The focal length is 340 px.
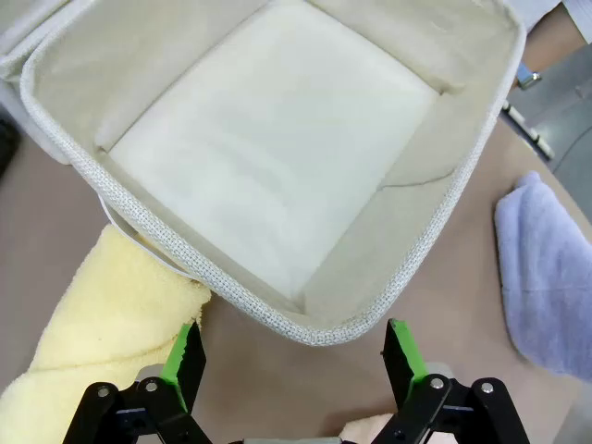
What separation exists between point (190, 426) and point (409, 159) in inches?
9.60

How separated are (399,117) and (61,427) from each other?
36.0cm

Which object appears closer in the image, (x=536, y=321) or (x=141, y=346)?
(x=141, y=346)

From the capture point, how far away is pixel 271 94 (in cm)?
27.6

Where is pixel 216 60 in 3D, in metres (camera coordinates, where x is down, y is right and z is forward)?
(-0.154, -0.073, 0.276)

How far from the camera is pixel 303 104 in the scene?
279 millimetres

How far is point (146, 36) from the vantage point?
193 mm

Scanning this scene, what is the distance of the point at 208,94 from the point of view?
0.268 metres

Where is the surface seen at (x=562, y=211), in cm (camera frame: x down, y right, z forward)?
(-1.6, 24.9, 24.4)

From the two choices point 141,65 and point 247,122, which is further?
point 247,122

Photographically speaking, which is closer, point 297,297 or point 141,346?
point 141,346

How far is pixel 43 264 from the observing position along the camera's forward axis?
222mm

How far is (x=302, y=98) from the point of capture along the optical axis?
0.280 meters

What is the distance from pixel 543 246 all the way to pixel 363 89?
217 mm

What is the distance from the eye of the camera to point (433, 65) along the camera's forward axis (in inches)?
10.90

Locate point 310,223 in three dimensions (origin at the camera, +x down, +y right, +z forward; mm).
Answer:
(-4, 11, 260)

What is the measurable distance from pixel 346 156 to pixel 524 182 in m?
0.192

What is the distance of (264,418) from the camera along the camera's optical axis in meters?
0.229

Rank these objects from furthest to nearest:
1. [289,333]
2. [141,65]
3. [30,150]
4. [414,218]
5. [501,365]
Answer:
[501,365], [30,150], [141,65], [414,218], [289,333]

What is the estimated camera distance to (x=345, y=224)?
265mm

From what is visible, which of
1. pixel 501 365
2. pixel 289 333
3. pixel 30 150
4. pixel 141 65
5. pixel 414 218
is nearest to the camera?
pixel 289 333

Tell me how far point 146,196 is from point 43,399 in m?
0.165

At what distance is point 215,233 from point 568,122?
6.890ft
